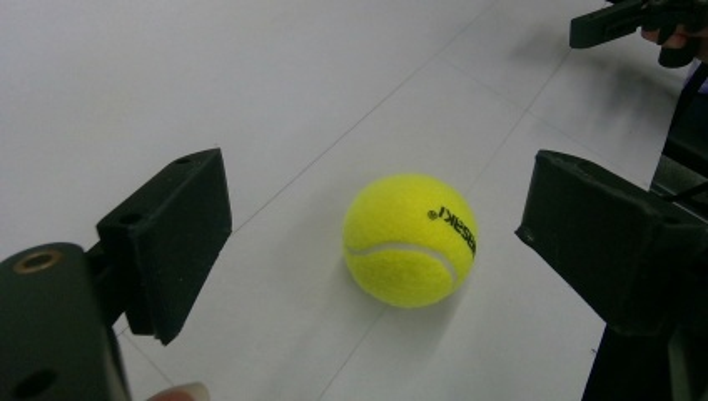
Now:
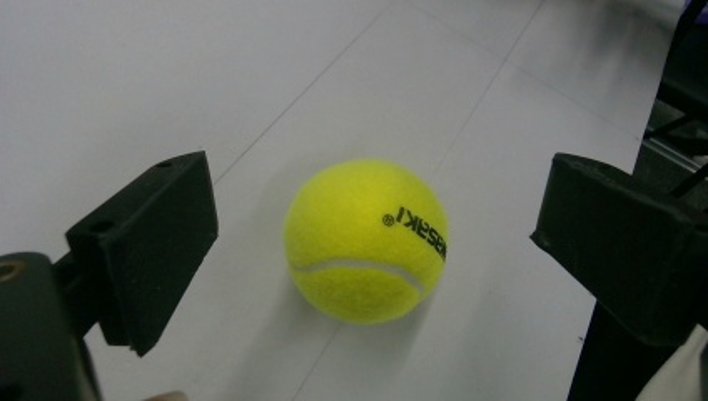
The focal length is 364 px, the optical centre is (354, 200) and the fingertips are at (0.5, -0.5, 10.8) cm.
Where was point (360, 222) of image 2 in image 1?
[410, 214]
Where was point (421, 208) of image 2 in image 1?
[457, 209]
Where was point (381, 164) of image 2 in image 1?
[426, 176]
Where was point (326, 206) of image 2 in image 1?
[383, 202]
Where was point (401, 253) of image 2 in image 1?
[441, 241]
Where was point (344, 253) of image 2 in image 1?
[397, 237]
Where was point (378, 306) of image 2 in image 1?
[420, 285]
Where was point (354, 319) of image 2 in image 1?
[398, 301]
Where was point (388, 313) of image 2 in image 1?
[427, 293]
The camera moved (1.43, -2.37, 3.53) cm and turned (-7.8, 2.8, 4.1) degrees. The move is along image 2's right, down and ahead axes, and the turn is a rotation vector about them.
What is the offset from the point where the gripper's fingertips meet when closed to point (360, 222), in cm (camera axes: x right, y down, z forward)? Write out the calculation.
Match in image 1: (410, 214)
Lens distortion: small
Without the rotation = (410, 214) rotated by (7.8, -2.8, -4.1) degrees = (391, 161)
Parallax in y = 161 - 222 = -61 px
Pixels from centre = 161 - 200 = -39 px
Depth = (focal length * move down - pixels from centre * move ahead) / parallax = (364 * (-2.37) - (-39) * 3.53) / (-61) = (-862.68 - (-137.67)) / (-61) = -725.01 / (-61) = 11.9 cm
Right of the camera = (x - centre x) * depth / focal length = (360 - 354) * 11.9 / 364 = 0.2 cm
Down from the camera = (y - centre y) * depth / focal length = (222 - 200) * 11.9 / 364 = 0.7 cm
Offset = (right, down, depth) - fingertips = (0.2, 0.7, 11.9) - (0.5, -0.5, 10.8) = (-0.3, 1.2, 1.1) cm
Between the fingers? maybe
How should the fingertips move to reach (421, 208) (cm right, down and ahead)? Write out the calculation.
Match in image 1: (457, 209)
Lens distortion: small
Without the rotation = (457, 209) rotated by (7.8, -2.8, -4.1) degrees = (437, 153)
Parallax in y = 153 - 208 = -55 px
Pixels from centre = 153 - 200 = -47 px
Depth = (focal length * move down - pixels from centre * move ahead) / parallax = (364 * (-2.37) - (-47) * 3.53) / (-55) = (-862.68 - (-165.91)) / (-55) = -696.77 / (-55) = 12.7 cm
Right of the camera = (x - centre x) * depth / focal length = (421 - 354) * 12.7 / 364 = 2.3 cm
Down from the camera = (y - centre y) * depth / focal length = (208 - 200) * 12.7 / 364 = 0.3 cm
Offset = (right, down, depth) - fingertips = (2.3, 0.3, 12.7) - (0.5, -0.5, 10.8) = (1.8, 0.8, 1.9) cm
Between the fingers? no
